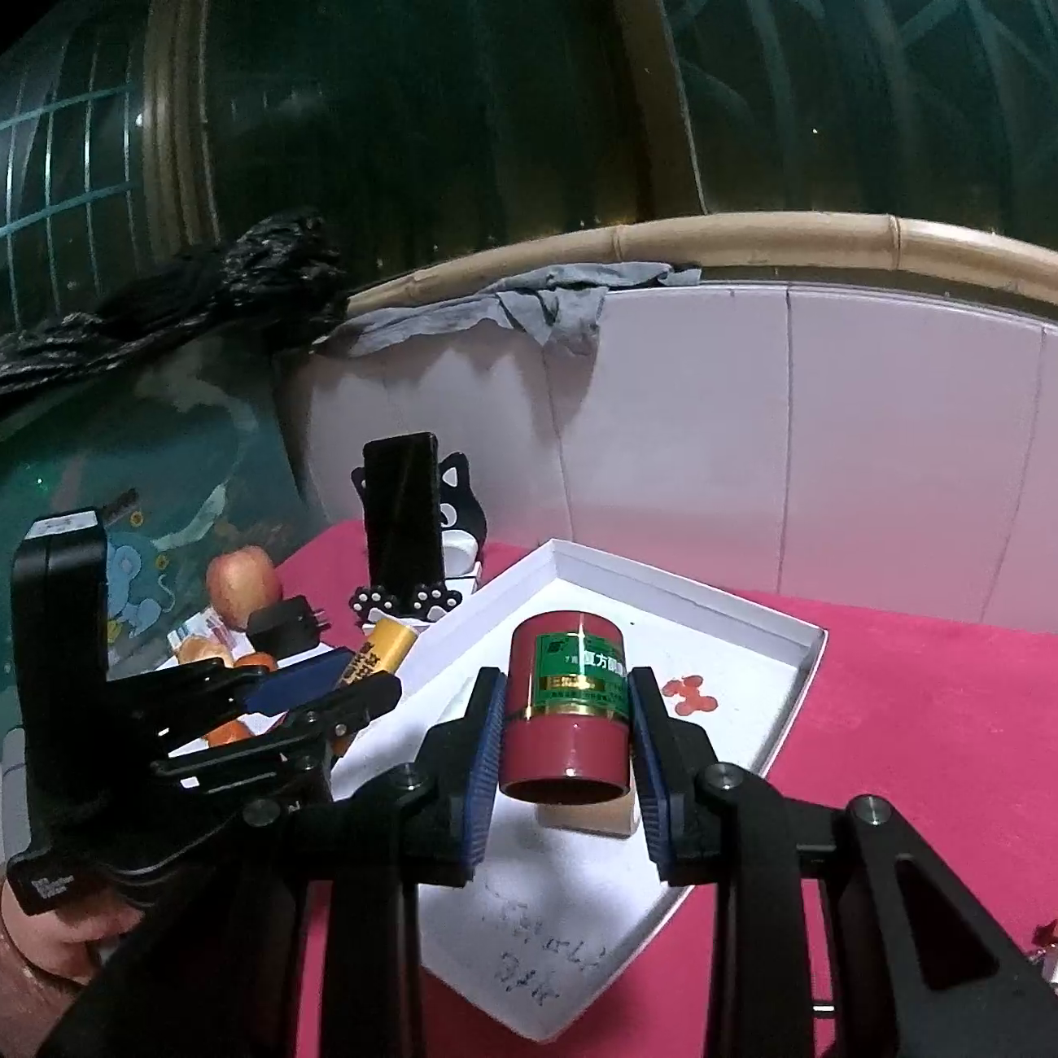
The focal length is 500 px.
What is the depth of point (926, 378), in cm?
26.1
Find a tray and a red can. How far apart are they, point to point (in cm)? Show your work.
Tray: at (558, 909), depth ~ 21.6 cm
Red can: at (567, 677), depth ~ 10.4 cm
Difference across the image ~ 16.3 cm
Depth difference = 21.6 - 10.4 = 11.2 cm
Total distance = sqrt(difference across the image**2 + depth difference**2) = sqrt(16.3**2 + 11.2**2) = 19.8 cm
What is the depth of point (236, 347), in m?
0.456
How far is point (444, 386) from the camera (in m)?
0.453
